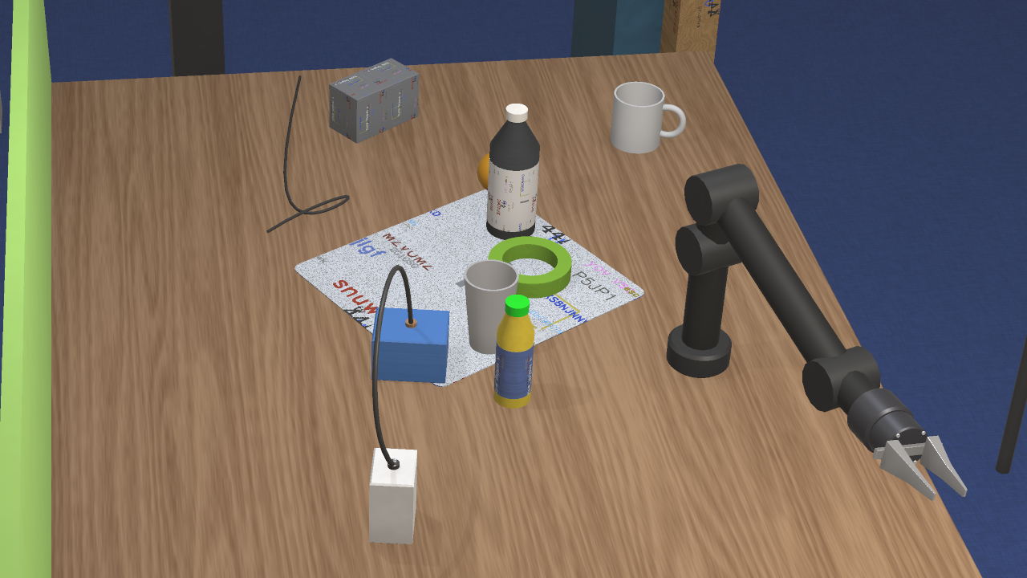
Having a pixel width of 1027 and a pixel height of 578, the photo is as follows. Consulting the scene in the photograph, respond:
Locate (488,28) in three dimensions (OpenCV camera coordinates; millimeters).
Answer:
(-66, -678, 5399)

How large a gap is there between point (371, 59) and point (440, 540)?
9.772 ft

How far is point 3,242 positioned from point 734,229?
7.929 ft

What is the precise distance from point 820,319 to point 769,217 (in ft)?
1.773

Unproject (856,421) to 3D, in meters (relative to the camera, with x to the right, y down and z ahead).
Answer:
(0.395, 0.153, 2.386)

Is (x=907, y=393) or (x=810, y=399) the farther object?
(x=907, y=393)

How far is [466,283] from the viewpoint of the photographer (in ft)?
8.678

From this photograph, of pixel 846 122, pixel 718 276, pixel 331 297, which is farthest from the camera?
pixel 846 122

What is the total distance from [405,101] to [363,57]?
212.8 centimetres

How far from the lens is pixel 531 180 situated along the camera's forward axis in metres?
2.870

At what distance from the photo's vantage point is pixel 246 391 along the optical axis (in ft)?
8.578

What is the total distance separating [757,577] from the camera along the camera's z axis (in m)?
2.378

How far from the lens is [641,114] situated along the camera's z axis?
308.7 cm

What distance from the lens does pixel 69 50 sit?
5.206m

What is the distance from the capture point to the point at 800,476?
99.53 inches

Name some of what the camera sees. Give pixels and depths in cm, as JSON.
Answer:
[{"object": "bottle", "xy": [513, 177], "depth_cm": 285.6}]

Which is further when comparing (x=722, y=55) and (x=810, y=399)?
(x=722, y=55)

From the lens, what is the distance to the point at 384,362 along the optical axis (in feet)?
8.609
